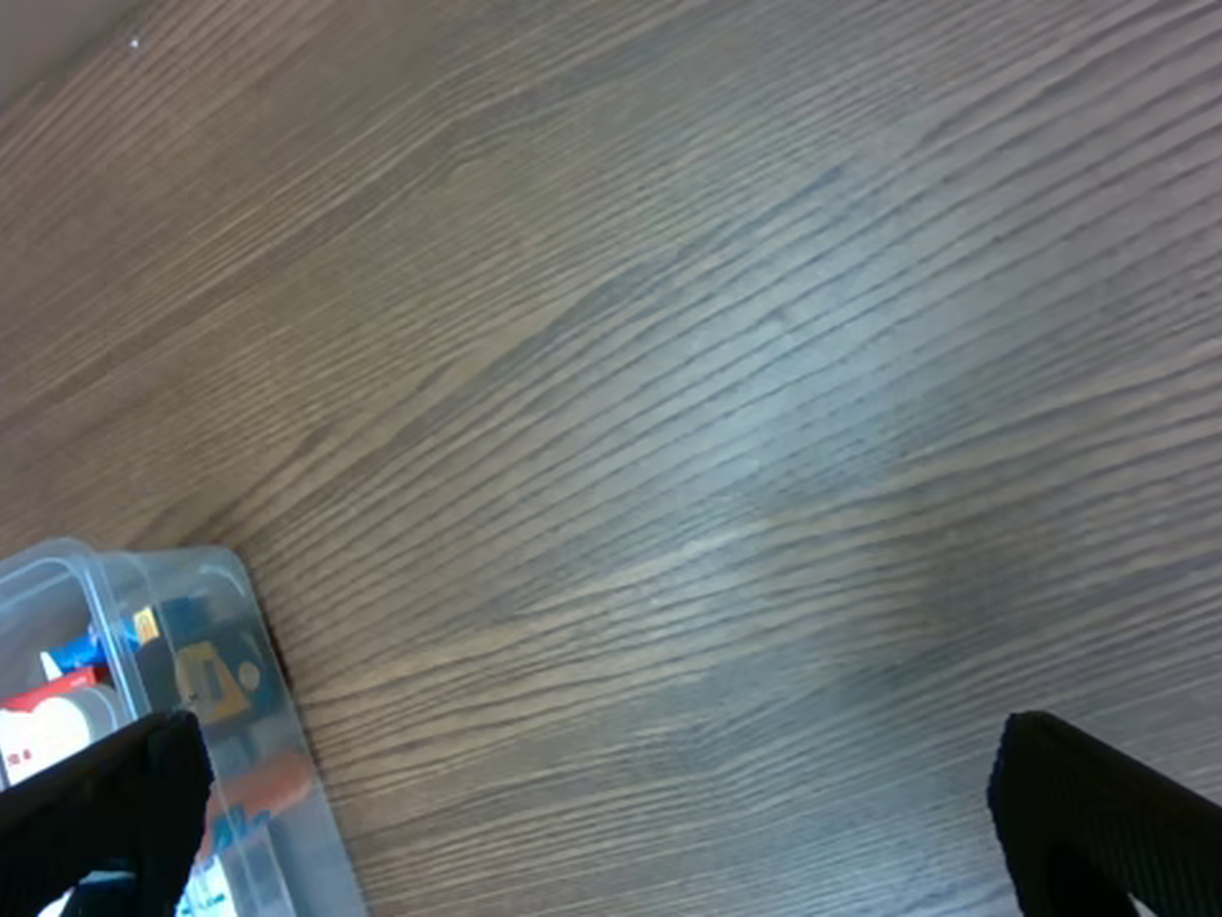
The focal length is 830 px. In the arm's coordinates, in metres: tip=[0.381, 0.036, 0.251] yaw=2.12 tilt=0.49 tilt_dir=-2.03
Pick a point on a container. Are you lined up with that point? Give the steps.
Container: pixel (164, 602)
Where the gripper would land: (764, 529)
Gap right in the picture ~ -0.253 m
Gap up in the picture ~ -0.035 m
Picture right, in the arm's axes = (cos(yaw), sin(yaw)) = (cos(2.12), sin(2.12)) = (-0.522, 0.853)
Picture up, in the arm's axes = (-sin(yaw), cos(yaw)) = (-0.853, -0.522)
Move = gap right * picture right + gap up * picture up = -0.253 * (-0.522, 0.853) + (-0.035) * (-0.853, -0.522) = (0.162, -0.198) m
Target = tip + move = (0.381, 0.036) + (0.162, -0.198) = (0.543, -0.162) m
Length of the move = sqrt(0.162**2 + (-0.198)**2) = 0.256 m
Lined up (within 0.02 m)? 0.256 >= 0.02, so no
